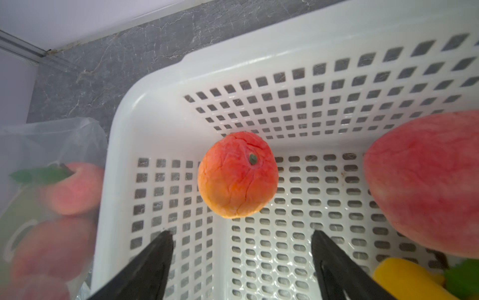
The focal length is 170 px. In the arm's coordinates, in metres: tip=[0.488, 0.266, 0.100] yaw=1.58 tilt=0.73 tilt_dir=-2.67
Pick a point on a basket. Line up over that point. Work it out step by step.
Basket: at (232, 64)
Spot straight below the gripper: (271, 214)
Offset right in the image ≈ 0.003 m
Offset up in the image ≈ 0.088 m
Image right, in the arm's axes = (cos(yaw), sin(yaw)) = (cos(1.58), sin(1.58)) = (-0.009, 1.000)
Image up, in the arm's axes = (-sin(yaw), cos(yaw)) = (-1.000, -0.009)
Move = offset right × image right + offset up × image up = 0.003 × (-0.009, 1.000) + 0.088 × (-1.000, -0.009) = (-0.088, 0.002) m
New position = tip + move = (0.488, 0.266) + (-0.088, 0.002) = (0.400, 0.268) m
Distance to move = √((-0.088)² + 0.002²) = 0.088 m
Already lined up (within 0.02 m)? 0.088 ≥ 0.02, so no
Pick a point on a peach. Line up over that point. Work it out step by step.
Peach: at (237, 173)
Spot straight below the gripper: (271, 214)
Offset right in the image ≈ -0.008 m
Offset up in the image ≈ 0.036 m
Image right, in the arm's axes = (cos(yaw), sin(yaw)) = (cos(1.58), sin(1.58)) = (-0.009, 1.000)
Image up, in the arm's axes = (-sin(yaw), cos(yaw)) = (-1.000, -0.009)
Move = offset right × image right + offset up × image up = -0.008 × (-0.009, 1.000) + 0.036 × (-1.000, -0.009) = (-0.036, -0.008) m
New position = tip + move = (0.488, 0.266) + (-0.036, -0.008) = (0.452, 0.258) m
Distance to move = √((-0.036)² + (-0.008)²) = 0.037 m
Already lined up (within 0.02 m)? 0.037 ≥ 0.02, so no
